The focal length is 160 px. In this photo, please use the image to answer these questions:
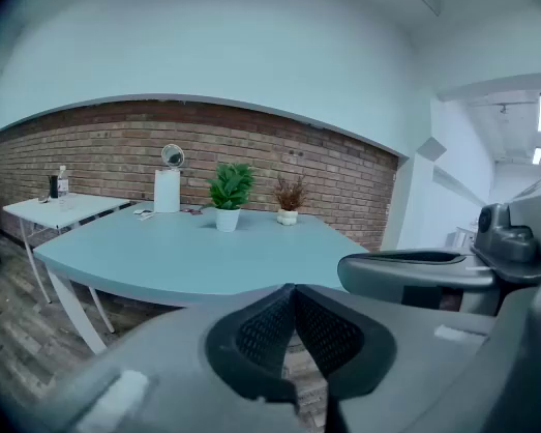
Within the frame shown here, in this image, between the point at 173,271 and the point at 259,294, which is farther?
the point at 173,271

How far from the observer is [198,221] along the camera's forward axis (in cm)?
70.4

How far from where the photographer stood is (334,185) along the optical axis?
3.728ft

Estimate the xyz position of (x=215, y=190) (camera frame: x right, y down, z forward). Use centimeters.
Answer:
(-20.6, -9.7, 57.1)

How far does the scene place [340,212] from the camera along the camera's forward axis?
3.957 ft

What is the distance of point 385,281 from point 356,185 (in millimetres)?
1307

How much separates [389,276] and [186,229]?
652 mm

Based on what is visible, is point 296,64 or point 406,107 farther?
point 406,107

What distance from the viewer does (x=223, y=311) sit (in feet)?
0.23

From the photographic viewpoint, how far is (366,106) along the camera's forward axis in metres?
0.88

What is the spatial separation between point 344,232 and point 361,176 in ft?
1.67

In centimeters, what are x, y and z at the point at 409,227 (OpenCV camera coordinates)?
(132.7, 11.9, 116.6)

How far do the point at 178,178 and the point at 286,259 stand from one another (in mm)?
696

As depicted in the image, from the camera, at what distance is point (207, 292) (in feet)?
0.97

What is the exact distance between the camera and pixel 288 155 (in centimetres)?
101.9

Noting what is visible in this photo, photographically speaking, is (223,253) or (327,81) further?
(327,81)

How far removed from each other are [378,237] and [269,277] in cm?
148.1

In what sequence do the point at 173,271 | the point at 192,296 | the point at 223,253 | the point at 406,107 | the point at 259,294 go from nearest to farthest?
the point at 259,294
the point at 192,296
the point at 173,271
the point at 223,253
the point at 406,107

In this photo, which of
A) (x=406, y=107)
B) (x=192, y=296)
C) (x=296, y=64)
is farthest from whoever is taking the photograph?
(x=406, y=107)

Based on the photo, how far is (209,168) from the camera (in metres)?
0.95

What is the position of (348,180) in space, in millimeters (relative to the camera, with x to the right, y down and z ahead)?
(624, -290, 1146)

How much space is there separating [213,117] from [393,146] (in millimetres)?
1406

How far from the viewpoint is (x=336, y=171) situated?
110.8 cm
